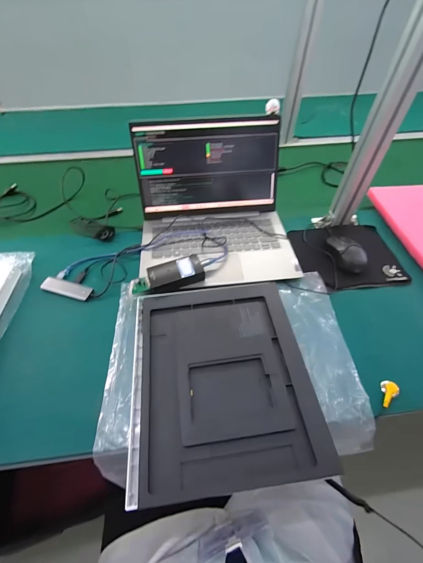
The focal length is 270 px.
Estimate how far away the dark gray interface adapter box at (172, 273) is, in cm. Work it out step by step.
Edge pixels: (148, 283), (202, 266)
Real size ≈ 10.8 cm
Size in pixels = √((202 - 148)² + (283 - 266)²) = 57 px
Distance from the camera = focal length × real size / size in pixels = 270 × 10.8 / 57 = 51.2 cm
